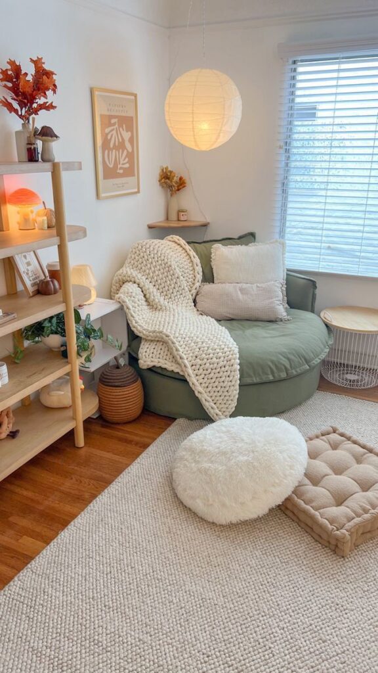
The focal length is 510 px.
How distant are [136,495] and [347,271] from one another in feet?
7.07

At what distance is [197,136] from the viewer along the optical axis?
2574 mm

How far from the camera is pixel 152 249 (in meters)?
3.13

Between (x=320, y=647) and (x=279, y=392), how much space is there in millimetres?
1386

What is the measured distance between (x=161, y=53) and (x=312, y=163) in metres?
1.30

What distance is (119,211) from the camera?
10.7 feet

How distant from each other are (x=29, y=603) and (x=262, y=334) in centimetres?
185

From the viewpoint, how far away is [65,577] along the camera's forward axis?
71.9 inches

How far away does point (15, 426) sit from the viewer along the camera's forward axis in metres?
2.46

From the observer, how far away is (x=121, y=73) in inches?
121

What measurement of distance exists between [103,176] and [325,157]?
1475mm

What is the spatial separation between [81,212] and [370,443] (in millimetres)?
2010

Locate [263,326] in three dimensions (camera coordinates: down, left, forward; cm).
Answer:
(-6, -46, 314)

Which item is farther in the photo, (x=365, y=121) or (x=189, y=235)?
(x=189, y=235)

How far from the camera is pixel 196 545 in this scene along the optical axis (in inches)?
77.8

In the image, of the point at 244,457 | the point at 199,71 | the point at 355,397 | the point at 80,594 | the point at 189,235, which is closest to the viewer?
the point at 80,594

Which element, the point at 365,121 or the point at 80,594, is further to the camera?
the point at 365,121

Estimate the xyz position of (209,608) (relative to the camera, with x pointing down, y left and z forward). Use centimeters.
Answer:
(92, -7, 171)

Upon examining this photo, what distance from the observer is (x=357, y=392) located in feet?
10.7

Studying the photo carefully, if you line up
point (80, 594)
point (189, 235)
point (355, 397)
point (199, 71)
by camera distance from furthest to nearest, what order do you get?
point (189, 235) → point (355, 397) → point (199, 71) → point (80, 594)

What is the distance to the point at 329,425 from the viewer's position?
110 inches

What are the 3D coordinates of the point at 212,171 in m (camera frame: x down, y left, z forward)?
(-1.21, -0.17, 3.73)
